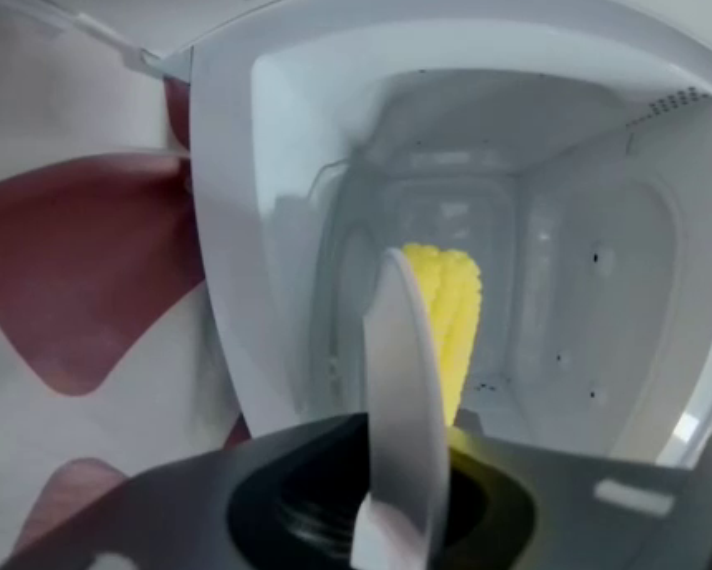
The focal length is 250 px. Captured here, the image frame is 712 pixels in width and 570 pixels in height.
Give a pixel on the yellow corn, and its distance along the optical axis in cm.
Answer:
(449, 313), 10.6 cm

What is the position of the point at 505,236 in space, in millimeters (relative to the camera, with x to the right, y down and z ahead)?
(191, -63, 286)

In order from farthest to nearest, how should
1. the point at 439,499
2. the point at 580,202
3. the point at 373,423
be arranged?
the point at 580,202, the point at 373,423, the point at 439,499

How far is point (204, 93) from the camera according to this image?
0.06 metres

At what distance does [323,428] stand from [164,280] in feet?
0.26

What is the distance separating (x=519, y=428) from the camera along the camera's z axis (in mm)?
233

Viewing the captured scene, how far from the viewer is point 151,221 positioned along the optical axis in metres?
0.07

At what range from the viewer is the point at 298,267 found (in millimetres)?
94

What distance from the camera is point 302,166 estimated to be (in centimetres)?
9.3

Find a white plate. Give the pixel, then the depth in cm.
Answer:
[401,400], 8.4 cm

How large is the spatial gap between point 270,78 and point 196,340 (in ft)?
0.33

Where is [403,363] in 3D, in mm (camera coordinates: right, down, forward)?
(17, 28, 86)

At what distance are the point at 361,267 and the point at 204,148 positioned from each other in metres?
0.13

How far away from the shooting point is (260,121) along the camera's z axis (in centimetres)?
6.7

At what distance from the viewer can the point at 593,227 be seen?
165 mm

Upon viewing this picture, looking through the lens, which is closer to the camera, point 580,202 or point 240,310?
point 240,310

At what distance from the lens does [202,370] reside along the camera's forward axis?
94 millimetres

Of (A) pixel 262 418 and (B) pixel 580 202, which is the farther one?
(B) pixel 580 202

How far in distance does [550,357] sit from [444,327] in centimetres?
22.9
